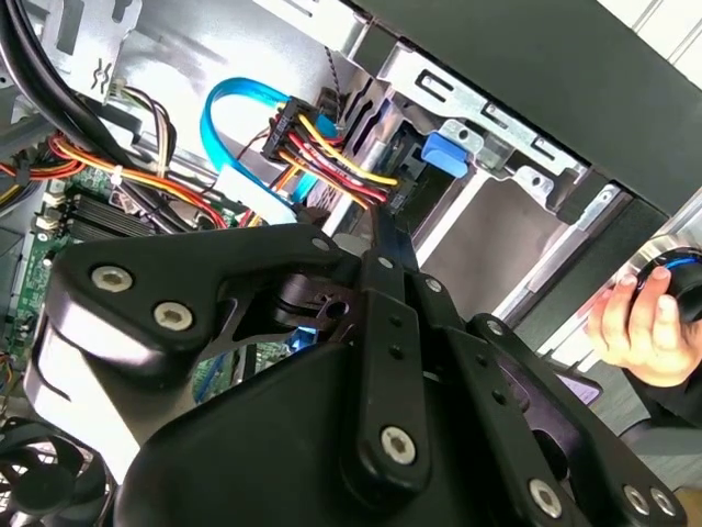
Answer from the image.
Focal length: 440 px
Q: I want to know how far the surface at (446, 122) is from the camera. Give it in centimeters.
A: The z-distance from the camera to the surface at (446, 122) is 15 cm.
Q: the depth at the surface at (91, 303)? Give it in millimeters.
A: From the lens, the surface at (91, 303) is about 66 mm away.
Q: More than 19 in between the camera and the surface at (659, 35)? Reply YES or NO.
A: NO.
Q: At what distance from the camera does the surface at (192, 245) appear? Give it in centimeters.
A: In this image, the depth of the surface at (192, 245) is roughly 9 cm.
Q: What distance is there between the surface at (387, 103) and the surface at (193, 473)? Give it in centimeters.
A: From the surface at (387, 103) to the surface at (193, 473) it is 17 cm.
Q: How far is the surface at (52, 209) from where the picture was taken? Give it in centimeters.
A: The surface at (52, 209) sits 28 cm from the camera.
